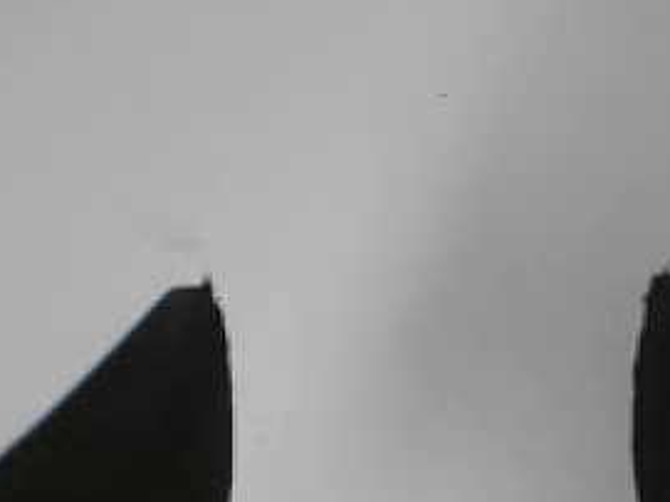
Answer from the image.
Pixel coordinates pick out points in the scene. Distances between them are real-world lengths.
straight-line distance pixel (43,241) to pixel (255,315) = 6 centimetres.
straight-line distance pixel (369,124) to pixel (386,488) = 10 centimetres.
straight-line distance pixel (369,221) to pixel (236,288) = 4 centimetres.
pixel (485,377) camera depth = 32 centimetres.
pixel (43,241) distance from lens = 34 centimetres.
pixel (236,288) depth value = 33 centimetres.
camera-to-pixel (386,488) distance = 33 centimetres.
